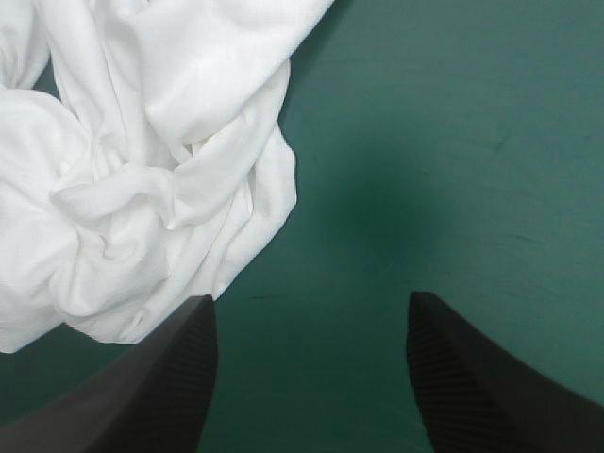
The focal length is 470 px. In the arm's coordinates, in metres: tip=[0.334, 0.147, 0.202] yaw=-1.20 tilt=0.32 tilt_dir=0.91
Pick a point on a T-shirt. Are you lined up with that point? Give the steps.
T-shirt: pixel (142, 170)
Spot straight below the gripper: (341, 245)
Offset right in the picture ≈ -0.092 m
Offset up in the picture ≈ 0.038 m
Picture right, in the arm's axes = (cos(yaw), sin(yaw)) = (cos(-1.20), sin(-1.20)) = (0.362, -0.932)
Picture up, in the arm's axes = (-sin(yaw), cos(yaw)) = (0.932, 0.362)
Move = offset right × picture right + offset up × picture up = -0.092 × (0.362, -0.932) + 0.038 × (0.932, 0.362) = (0.002, 0.100) m
New position = tip + move = (0.334, 0.147) + (0.002, 0.100) = (0.336, 0.247) m
Distance to move = √(0.002² + 0.100²) = 0.100 m
Lined up (within 0.02 m)? 0.100 ≥ 0.02, so no
